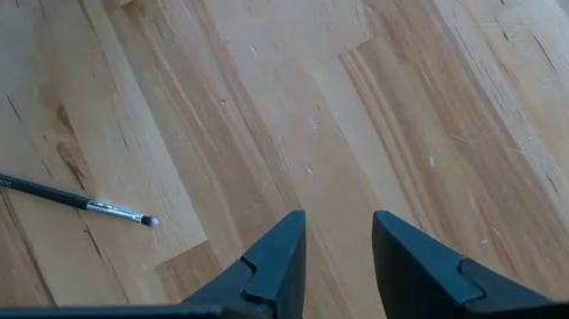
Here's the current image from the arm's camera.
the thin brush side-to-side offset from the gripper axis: left: 0.144 m
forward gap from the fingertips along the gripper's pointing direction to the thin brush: 0.089 m
